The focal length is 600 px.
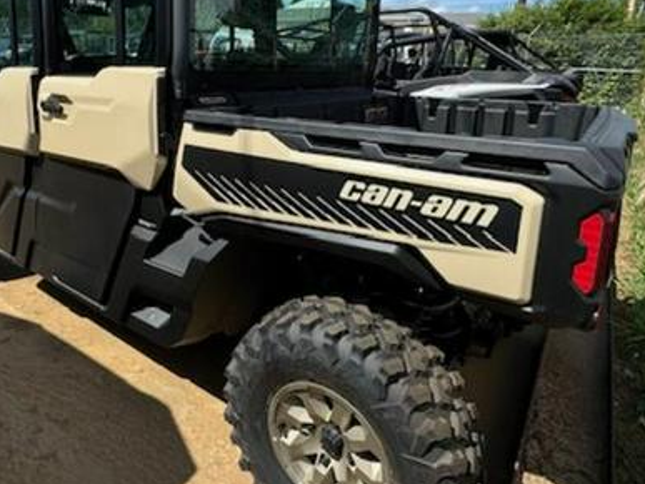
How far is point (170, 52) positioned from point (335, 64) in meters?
1.24

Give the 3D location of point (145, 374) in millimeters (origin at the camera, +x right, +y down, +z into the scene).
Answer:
(-927, 693, 3069)

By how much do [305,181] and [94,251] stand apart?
1.30 metres

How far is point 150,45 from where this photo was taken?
7.70 feet

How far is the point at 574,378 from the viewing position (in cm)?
323

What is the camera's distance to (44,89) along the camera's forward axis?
274 centimetres

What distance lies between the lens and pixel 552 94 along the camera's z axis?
6.01 meters

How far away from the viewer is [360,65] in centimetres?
356

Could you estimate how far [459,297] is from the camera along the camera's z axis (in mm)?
1955

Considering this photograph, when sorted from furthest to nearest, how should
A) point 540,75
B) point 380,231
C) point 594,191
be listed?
point 540,75 → point 380,231 → point 594,191

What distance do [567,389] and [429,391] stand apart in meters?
1.61

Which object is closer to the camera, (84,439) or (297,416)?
(297,416)

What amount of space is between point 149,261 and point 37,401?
985mm

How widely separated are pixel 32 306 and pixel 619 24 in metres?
18.0

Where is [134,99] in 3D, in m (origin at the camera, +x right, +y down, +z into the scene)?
(-0.76, -0.57, 2.33)

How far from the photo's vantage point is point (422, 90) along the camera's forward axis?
17.7 ft

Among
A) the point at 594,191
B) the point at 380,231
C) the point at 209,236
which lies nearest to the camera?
the point at 594,191

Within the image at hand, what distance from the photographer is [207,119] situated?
2.20 m

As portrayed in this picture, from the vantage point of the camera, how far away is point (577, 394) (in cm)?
309

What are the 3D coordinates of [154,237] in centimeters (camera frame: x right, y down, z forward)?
(-72, -2, 249)

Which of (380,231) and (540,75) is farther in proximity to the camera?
(540,75)

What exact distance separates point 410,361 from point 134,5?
177cm

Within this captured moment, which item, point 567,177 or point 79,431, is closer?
point 567,177
